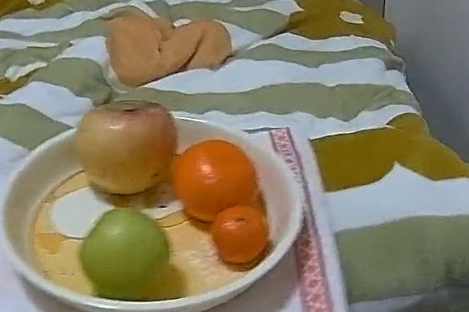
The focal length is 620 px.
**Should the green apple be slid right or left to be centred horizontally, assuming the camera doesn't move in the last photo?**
Right.

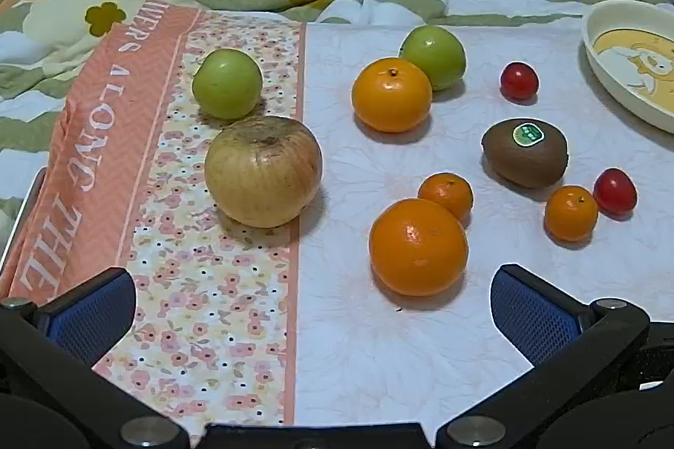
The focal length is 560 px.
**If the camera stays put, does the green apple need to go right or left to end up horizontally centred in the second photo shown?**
Right.

